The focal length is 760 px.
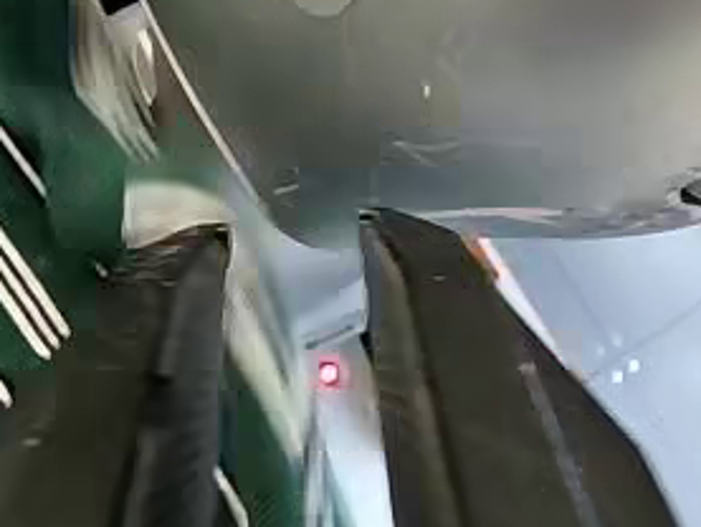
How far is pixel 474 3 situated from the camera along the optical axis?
0.309 ft

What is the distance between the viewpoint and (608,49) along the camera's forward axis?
0.291 feet

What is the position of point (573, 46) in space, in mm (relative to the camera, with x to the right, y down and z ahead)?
(25, -25, 90)

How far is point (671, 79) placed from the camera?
0.288 ft

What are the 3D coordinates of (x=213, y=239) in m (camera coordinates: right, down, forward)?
(-0.018, -0.003, 0.100)

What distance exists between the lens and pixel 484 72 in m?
0.10

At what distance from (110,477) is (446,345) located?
31mm

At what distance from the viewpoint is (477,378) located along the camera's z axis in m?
0.07

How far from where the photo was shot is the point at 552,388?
2.68 inches

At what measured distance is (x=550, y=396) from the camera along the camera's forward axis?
67 millimetres

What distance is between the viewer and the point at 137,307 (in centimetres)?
7.6

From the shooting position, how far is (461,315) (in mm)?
76

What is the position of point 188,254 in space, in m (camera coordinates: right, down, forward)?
(-0.019, -0.001, 0.089)
